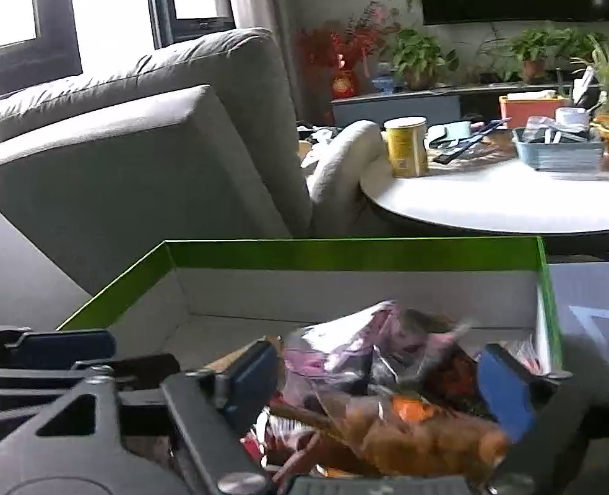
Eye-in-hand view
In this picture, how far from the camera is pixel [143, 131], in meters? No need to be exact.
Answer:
0.54 meters
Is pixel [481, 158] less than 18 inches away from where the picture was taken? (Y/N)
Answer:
N
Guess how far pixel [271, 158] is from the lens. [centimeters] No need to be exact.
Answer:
69 centimeters
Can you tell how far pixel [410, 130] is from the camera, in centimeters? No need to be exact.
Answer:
91 centimeters
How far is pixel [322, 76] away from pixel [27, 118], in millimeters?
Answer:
2028 millimeters
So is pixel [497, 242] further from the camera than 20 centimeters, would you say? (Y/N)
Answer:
Y
